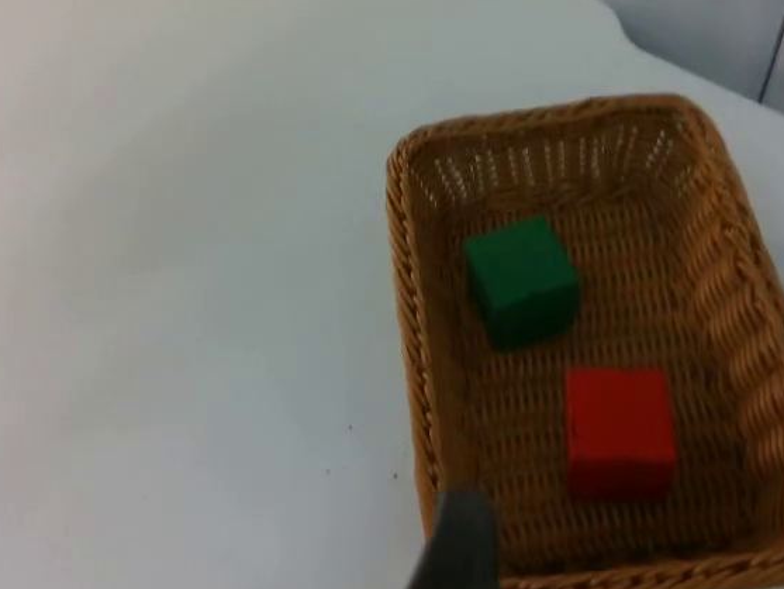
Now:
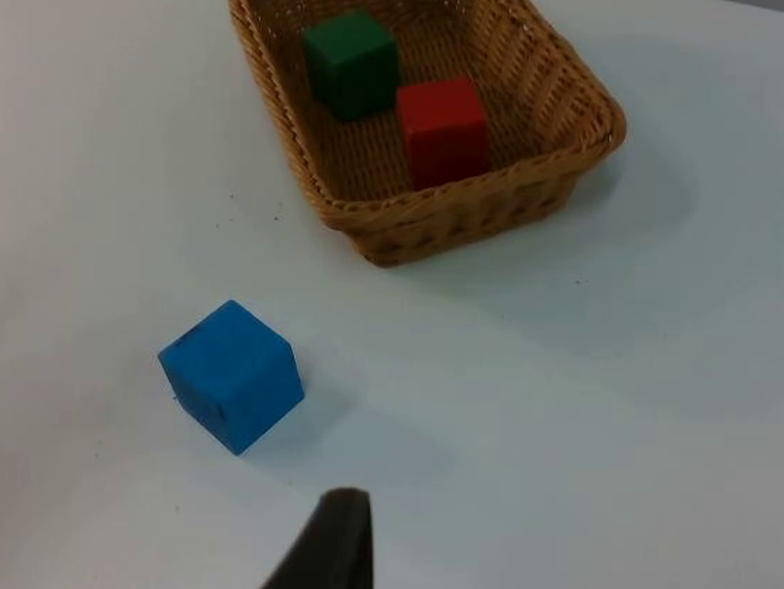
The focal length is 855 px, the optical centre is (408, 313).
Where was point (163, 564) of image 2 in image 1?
out of view
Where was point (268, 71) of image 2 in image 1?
[413, 302]
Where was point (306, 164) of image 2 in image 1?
[435, 478]
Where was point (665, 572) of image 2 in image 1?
out of view
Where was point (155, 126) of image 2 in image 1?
[282, 293]
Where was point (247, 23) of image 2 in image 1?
[401, 214]
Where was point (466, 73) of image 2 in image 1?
[663, 299]
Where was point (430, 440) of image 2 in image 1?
out of view
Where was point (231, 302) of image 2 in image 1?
out of view
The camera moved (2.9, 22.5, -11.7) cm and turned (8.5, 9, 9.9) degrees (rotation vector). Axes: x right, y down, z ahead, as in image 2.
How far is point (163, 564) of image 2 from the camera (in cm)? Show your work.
Same point in image 1: out of view, so can't triangulate
Depth ≈ 41.3 cm
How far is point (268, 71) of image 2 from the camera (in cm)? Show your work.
Same point in image 1: (413, 302)
Lens distortion: small
With the camera's turn undone = (413, 302) rotated by (-8.5, -9, -9.9) degrees = (287, 441)
Parallax in y = 441 - 71 = 370 px
Pixels from centre = 441 - 313 = 128 px
Depth = (focal length * move down - pixels from centre * move ahead) / parallax = (855 * 22.5 - 128 * (-11.7)) / 370 = (19237.5 - (-1497.6)) / 370 = 20735.1 / 370 = 56.0 cm
